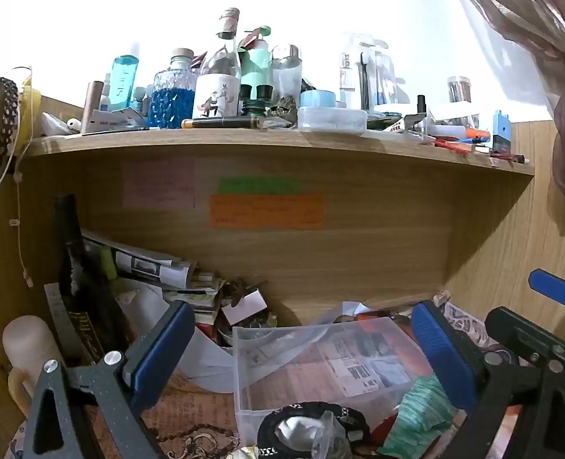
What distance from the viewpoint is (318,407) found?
20.9 centimetres

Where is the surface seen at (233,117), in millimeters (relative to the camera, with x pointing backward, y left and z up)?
(-223, 47, 103)

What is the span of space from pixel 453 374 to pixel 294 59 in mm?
383

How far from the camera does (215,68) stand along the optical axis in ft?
0.791

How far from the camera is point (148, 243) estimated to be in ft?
1.476

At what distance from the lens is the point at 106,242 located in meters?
0.315

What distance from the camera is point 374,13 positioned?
400 millimetres

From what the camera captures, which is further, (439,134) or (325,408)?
(439,134)

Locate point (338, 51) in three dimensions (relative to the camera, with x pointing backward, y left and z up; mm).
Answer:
(-374, -92, 316)

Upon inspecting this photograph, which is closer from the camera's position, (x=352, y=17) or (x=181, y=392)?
(x=181, y=392)

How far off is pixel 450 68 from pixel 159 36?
0.649 m

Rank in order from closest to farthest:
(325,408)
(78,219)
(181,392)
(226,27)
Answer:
(325,408) → (226,27) → (181,392) → (78,219)

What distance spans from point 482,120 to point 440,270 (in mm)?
359

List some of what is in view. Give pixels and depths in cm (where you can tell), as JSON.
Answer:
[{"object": "wooden shelf", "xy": [261, 143], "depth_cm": 23.2}, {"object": "black headband", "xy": [303, 416], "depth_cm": 19.9}, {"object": "clear plastic box", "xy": [324, 361]}, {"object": "green-and-white cloth", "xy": [420, 416], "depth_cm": 18.3}, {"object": "dark bottle", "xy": [78, 276]}, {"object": "small plastic bag", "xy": [324, 442], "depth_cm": 15.6}]

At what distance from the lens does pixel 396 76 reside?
0.441 m

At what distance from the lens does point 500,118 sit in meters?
0.306

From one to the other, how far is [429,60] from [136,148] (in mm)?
598

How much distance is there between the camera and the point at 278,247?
482 mm
